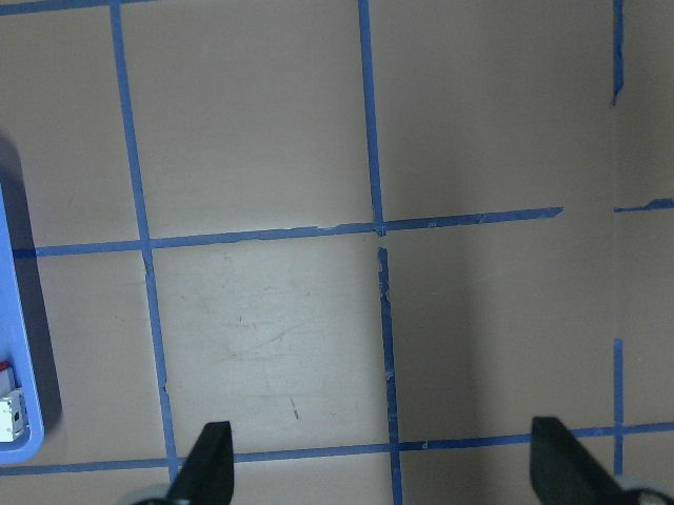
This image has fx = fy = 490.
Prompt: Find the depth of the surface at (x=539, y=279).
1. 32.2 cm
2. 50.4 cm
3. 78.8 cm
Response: 2

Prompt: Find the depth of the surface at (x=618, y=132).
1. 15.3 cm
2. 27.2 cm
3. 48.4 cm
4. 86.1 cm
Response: 3

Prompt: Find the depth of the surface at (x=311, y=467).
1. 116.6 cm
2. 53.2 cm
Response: 2

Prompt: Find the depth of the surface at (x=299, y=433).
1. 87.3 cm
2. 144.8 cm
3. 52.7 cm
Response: 3

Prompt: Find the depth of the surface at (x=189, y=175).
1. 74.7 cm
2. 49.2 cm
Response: 2

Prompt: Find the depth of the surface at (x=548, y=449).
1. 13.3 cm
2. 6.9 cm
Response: 1

